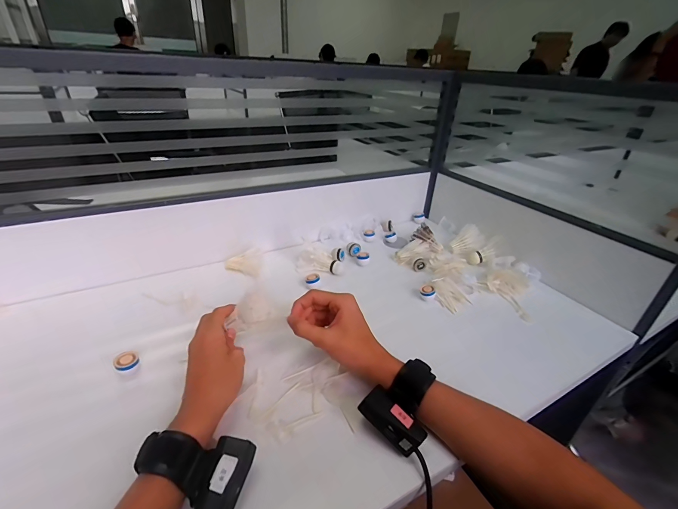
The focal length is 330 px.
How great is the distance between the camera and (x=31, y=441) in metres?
0.359

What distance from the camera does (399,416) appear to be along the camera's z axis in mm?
344

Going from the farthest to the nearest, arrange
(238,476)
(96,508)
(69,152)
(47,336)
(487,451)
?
(69,152)
(47,336)
(96,508)
(487,451)
(238,476)

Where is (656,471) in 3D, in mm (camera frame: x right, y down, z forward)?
(1018, 694, 1055)

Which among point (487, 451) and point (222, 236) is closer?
point (487, 451)

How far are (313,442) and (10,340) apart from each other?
0.424 meters

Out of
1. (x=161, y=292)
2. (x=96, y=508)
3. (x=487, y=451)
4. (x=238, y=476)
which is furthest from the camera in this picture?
(x=161, y=292)

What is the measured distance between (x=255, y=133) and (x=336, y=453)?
0.666 meters

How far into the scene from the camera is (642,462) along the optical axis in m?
1.068

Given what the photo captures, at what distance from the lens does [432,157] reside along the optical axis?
0.822 m

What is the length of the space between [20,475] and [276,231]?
20.12 inches

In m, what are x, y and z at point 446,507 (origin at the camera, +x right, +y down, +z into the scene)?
(0.283, 0.664, 0.865)

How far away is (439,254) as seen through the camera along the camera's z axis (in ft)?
2.325

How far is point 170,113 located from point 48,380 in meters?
0.556

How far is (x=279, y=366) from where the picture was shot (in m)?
0.436

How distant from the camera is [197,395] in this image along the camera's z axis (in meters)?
0.340

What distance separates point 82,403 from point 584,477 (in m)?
0.541

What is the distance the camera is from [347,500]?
1.056ft

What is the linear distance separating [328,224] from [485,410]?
51.3 cm

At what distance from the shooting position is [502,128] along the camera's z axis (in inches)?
31.34

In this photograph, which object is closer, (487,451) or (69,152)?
(487,451)

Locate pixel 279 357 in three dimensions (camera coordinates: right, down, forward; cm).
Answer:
(-8.0, 13.9, 44.5)

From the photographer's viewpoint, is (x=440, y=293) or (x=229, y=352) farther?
(x=440, y=293)
